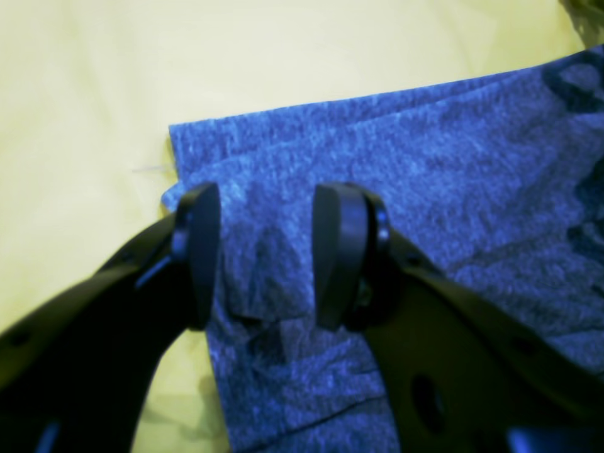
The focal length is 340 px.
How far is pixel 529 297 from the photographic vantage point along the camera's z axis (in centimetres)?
18.6

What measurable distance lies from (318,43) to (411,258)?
143 millimetres

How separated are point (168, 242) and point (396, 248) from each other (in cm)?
5.9

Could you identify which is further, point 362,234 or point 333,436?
point 333,436

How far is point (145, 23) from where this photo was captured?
16.2 cm

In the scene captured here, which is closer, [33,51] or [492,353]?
[492,353]

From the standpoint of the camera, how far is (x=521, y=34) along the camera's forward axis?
215mm

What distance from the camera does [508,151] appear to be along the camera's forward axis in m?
0.198

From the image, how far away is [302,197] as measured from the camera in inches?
6.60

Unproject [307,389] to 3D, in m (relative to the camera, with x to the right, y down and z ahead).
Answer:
(0.002, 0.079, 0.165)

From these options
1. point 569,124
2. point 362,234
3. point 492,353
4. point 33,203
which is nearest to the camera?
point 492,353

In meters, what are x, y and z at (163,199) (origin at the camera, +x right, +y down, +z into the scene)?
(-0.063, -0.012, 0.151)

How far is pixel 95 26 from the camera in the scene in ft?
0.513

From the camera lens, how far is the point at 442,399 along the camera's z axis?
71 mm

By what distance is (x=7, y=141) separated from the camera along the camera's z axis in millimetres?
144

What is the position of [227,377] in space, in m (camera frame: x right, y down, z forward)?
(-0.035, 0.070, 0.156)

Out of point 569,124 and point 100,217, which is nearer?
point 100,217

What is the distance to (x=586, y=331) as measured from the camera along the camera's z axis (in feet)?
0.628

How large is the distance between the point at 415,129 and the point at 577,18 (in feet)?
0.474

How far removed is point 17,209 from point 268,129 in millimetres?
120

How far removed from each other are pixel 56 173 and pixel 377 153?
15.5cm

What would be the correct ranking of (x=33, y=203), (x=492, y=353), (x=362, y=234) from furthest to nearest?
(x=33, y=203)
(x=362, y=234)
(x=492, y=353)

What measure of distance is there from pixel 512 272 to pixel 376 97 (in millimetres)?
120
